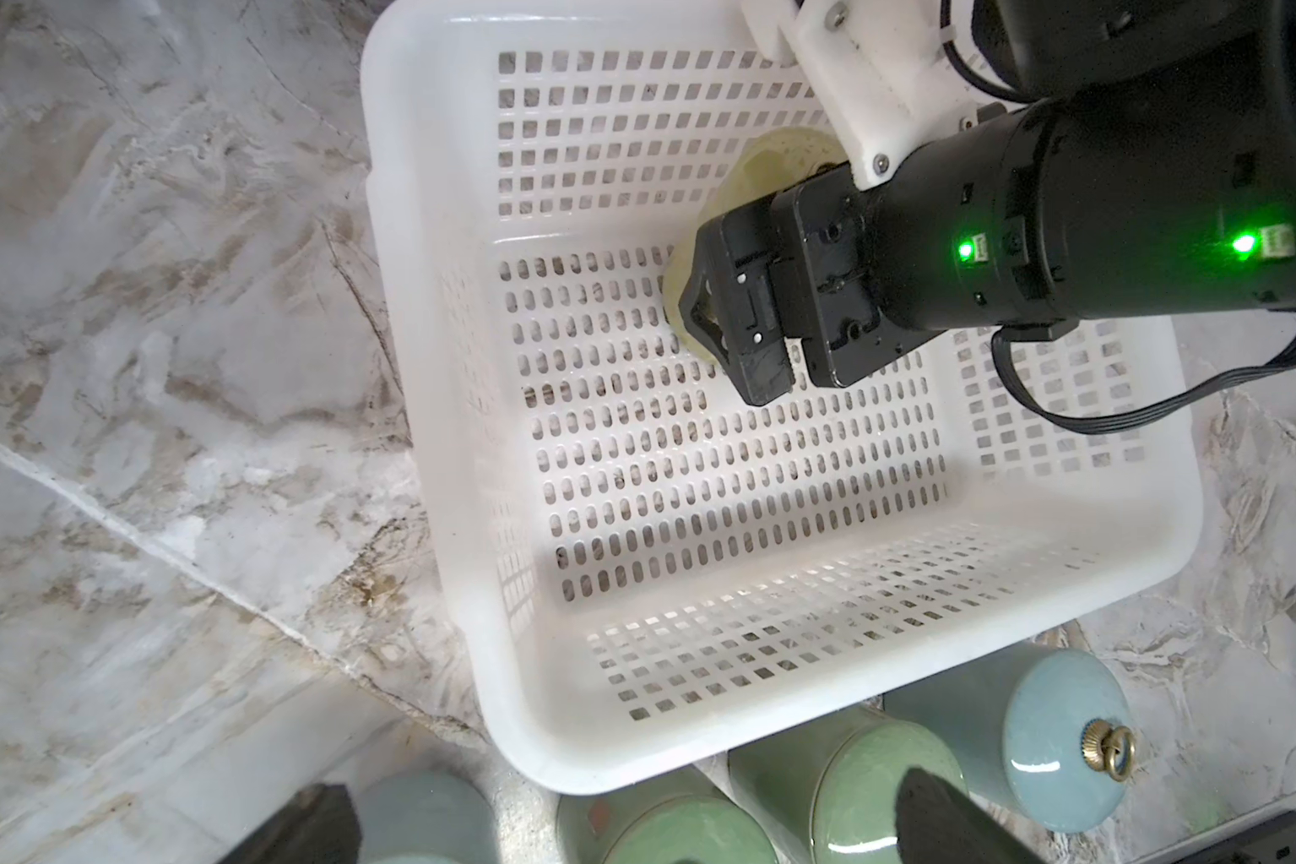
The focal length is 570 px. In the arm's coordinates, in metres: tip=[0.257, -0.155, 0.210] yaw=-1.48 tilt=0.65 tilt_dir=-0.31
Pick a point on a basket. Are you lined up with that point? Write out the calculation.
Basket: pixel (713, 566)
Going straight down, the gripper lands at: (539, 677)
Error right in the picture: about 0.106 m
Error up in the picture: about 0.035 m
Picture right, in the arm's axes = (cos(yaw), sin(yaw)) = (cos(-1.48), sin(-1.48)) = (0.091, -0.996)
Picture up, in the arm's axes = (-sin(yaw), cos(yaw)) = (0.996, 0.091)
Move = error right * picture right + error up * picture up = 0.106 * (0.091, -0.996) + 0.035 * (0.996, 0.091) = (0.045, -0.102) m
Target = tip + move = (0.257, -0.155) + (0.045, -0.102) = (0.302, -0.257) m
Length of the move = sqrt(0.045^2 + (-0.102)^2) = 0.111 m
Lined up (within 0.02 m)? 0.111 >= 0.02, so no
